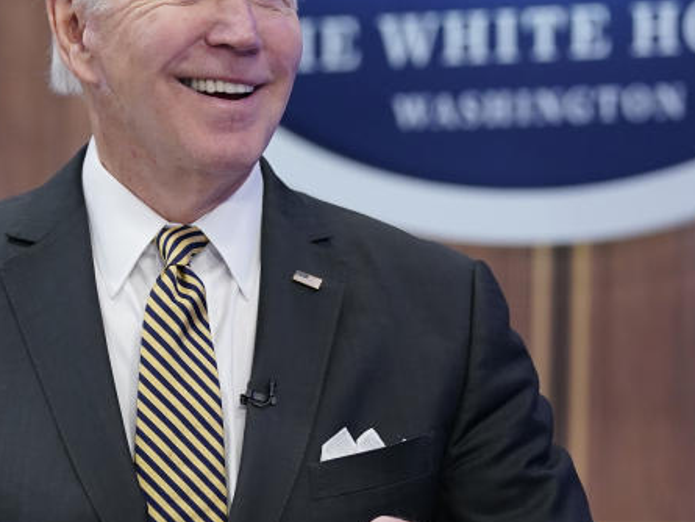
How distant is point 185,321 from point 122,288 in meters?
0.16

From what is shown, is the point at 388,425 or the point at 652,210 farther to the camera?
the point at 652,210

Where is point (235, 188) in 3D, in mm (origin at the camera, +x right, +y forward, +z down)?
(-121, 4029, -78)

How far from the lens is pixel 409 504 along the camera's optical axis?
12.5ft

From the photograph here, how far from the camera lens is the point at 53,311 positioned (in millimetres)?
3845

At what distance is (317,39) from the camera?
7051 millimetres

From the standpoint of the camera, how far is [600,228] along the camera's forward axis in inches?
261

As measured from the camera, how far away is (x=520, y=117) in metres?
6.80

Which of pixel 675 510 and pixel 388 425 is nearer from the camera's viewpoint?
pixel 388 425

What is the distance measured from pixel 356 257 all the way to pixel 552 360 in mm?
2756

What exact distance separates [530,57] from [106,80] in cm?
289

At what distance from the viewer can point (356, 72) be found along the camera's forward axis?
276 inches

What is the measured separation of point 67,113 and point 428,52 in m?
0.90

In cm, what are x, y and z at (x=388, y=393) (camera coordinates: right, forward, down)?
(4, 388, 14)

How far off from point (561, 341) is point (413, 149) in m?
0.45

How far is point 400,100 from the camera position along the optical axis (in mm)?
6945

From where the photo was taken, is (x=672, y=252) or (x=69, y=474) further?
(x=672, y=252)

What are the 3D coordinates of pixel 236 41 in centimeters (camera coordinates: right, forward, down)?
(-11, 379, -22)

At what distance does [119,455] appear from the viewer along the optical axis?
365 cm

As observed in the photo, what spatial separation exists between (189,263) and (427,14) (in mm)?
3080

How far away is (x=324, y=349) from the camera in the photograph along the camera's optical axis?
385cm
